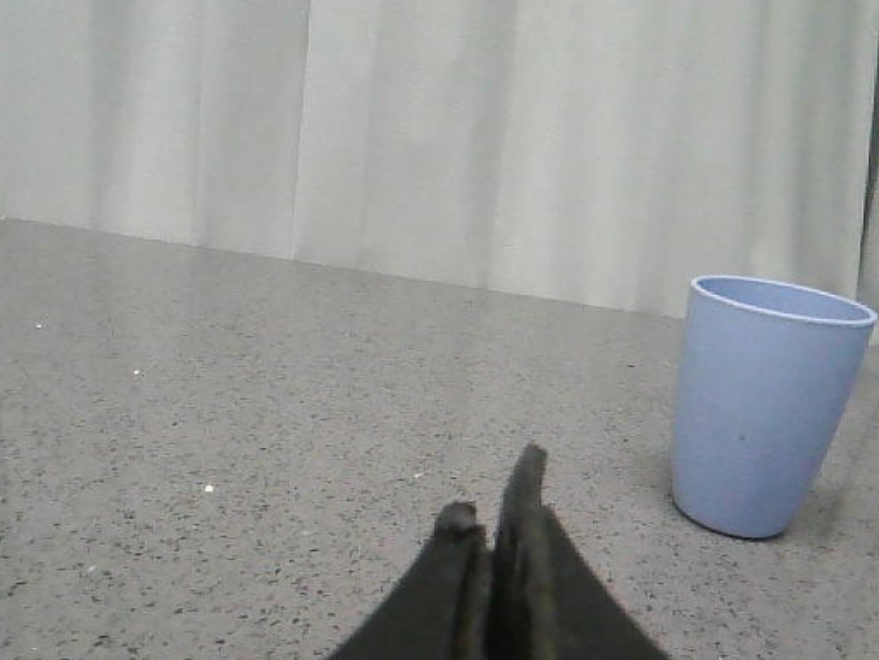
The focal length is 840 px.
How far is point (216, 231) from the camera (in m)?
0.777
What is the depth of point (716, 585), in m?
0.338
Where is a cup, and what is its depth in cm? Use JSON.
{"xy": [766, 404], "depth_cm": 34.8}
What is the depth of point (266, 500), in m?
0.351
